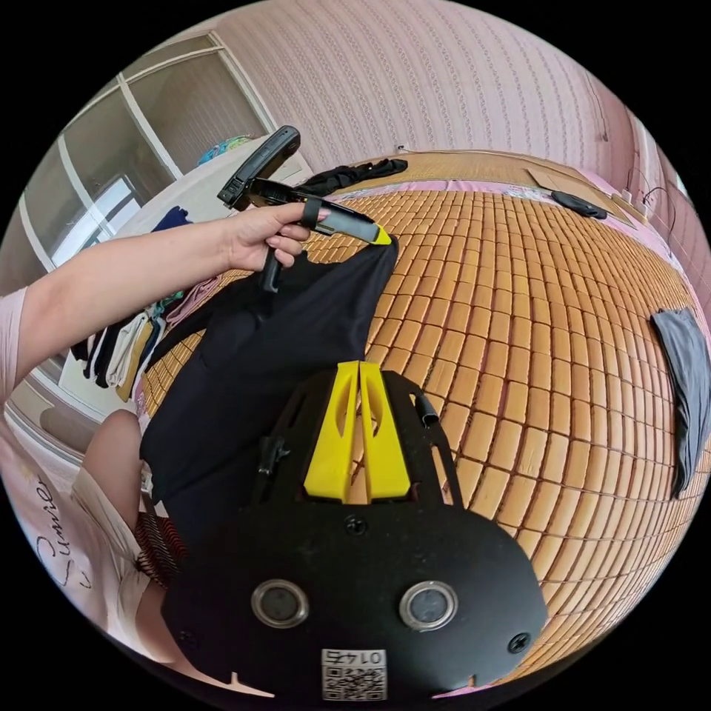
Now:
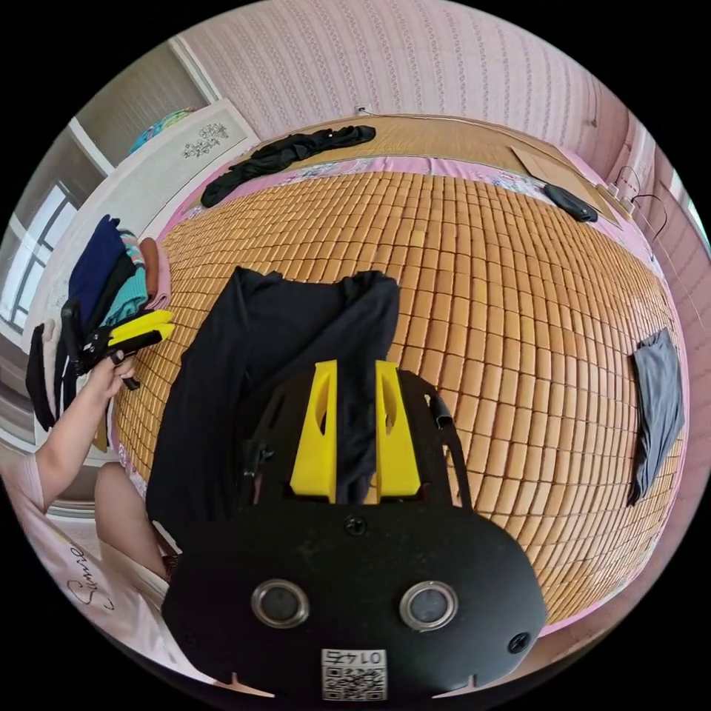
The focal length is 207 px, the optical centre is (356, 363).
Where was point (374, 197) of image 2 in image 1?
[394, 207]
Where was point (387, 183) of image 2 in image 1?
[407, 198]
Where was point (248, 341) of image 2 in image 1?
[272, 302]
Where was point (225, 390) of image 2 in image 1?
[242, 334]
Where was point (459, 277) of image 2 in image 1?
[453, 251]
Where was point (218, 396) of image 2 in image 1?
[235, 338]
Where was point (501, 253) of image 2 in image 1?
[497, 235]
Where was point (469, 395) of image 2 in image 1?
[453, 334]
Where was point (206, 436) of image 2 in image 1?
[214, 369]
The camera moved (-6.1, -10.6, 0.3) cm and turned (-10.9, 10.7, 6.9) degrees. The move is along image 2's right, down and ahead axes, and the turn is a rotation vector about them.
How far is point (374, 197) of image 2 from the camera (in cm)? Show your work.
Same point in image 1: (394, 207)
Lens distortion: too large to triangulate
Estimated depth ~ 31.1 cm
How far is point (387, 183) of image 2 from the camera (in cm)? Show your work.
Same point in image 1: (407, 198)
Lens distortion: too large to triangulate
Estimated depth ~ 32.2 cm
